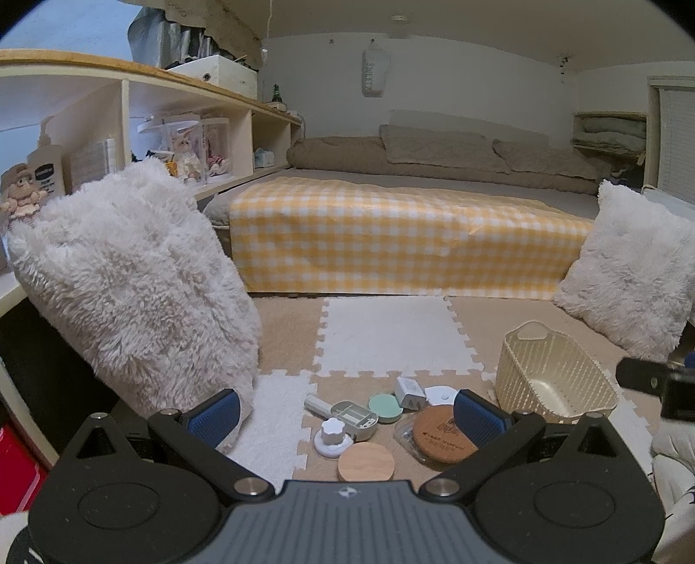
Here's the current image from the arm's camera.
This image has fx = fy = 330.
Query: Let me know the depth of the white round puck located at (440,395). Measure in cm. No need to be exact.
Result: 45cm
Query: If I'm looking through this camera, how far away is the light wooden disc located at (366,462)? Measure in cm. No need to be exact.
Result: 35cm
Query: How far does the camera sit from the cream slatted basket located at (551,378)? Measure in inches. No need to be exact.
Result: 18in
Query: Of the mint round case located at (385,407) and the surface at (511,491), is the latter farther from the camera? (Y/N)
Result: N
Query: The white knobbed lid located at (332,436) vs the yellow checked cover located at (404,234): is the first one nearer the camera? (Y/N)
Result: Y
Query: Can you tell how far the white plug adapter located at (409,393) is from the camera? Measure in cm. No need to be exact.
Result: 43cm
